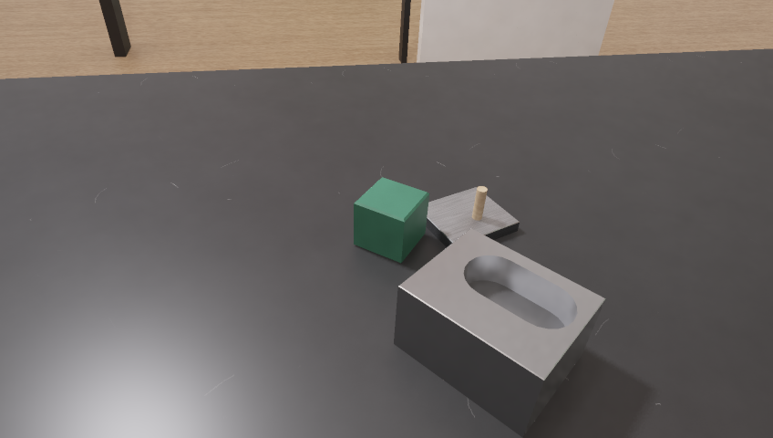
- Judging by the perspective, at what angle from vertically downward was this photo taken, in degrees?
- ~53 degrees
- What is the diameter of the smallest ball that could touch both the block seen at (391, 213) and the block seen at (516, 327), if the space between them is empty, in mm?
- ~42 mm
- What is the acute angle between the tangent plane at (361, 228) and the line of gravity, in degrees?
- ~0 degrees
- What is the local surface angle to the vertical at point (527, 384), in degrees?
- ~0 degrees
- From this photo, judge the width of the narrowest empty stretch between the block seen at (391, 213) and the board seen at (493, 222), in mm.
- ~6 mm
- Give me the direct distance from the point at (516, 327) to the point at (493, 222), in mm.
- ~147 mm
